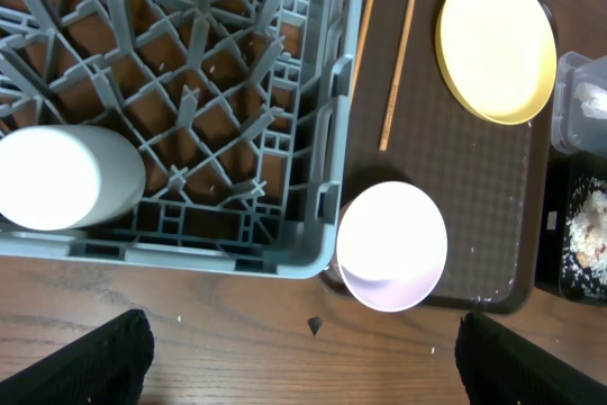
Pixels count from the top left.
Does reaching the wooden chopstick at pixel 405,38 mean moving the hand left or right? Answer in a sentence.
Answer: In this image, the wooden chopstick at pixel 405,38 sits on the gripper's right.
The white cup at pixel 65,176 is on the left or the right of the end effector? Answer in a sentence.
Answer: For alignment with the white cup at pixel 65,176, the direction of travel is left.
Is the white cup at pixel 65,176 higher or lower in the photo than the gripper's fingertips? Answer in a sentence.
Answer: In the photo, the white cup at pixel 65,176 appears higher than the gripper's fingertips.
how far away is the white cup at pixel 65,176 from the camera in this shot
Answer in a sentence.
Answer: The distance from the camera to the white cup at pixel 65,176 comes out to 197 millimeters.
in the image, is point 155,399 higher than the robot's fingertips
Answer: No.
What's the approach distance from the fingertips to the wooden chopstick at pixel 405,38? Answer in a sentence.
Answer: The approach depth from the fingertips to the wooden chopstick at pixel 405,38 is about 368 millimeters.
